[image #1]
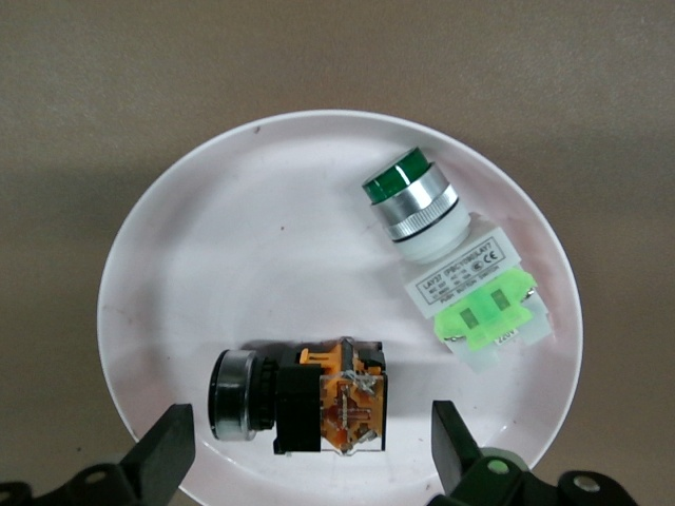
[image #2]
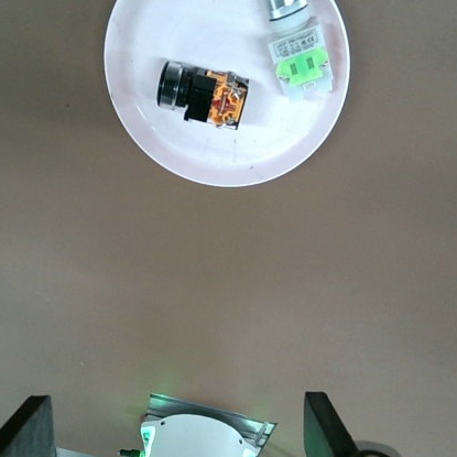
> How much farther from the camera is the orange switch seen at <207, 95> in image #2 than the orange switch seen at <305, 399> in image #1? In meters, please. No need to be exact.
0.17 m
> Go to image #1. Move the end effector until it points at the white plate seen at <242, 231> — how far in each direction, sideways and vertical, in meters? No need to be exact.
0.03 m to the left; 0.07 m up
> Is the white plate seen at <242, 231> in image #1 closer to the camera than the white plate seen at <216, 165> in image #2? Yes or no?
Yes
